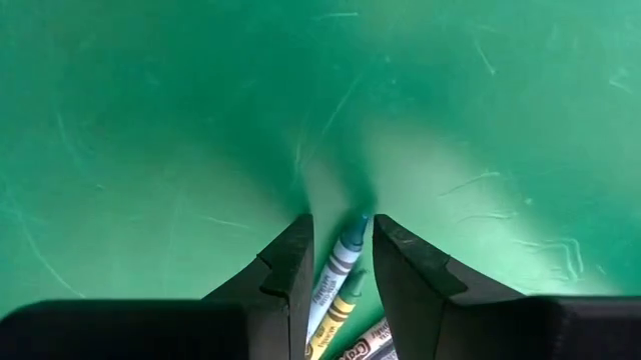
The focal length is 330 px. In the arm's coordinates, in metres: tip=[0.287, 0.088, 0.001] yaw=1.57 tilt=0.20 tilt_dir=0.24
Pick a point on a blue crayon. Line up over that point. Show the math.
Blue crayon: at (341, 262)
Going straight down, the gripper lands at: (351, 231)
Error right in the image ≈ -0.003 m
Error up in the image ≈ -0.010 m
Image right, in the arm's axes = (cos(yaw), sin(yaw)) = (cos(1.57), sin(1.57)) = (0.001, 1.000)
Image up, in the arm's axes = (-sin(yaw), cos(yaw)) = (-1.000, 0.001)
Move = error right * image right + error up * image up = -0.003 * (0.001, 1.000) + (-0.010) * (-1.000, 0.001) = (0.010, -0.003) m
New position = tip + move = (0.287, 0.088) + (0.010, -0.003) = (0.297, 0.085) m
Distance to move = sqrt(0.010^2 + (-0.003)^2) = 0.010 m
Lined up before the move (within 0.02 m)? 0.010 < 0.02, so yes
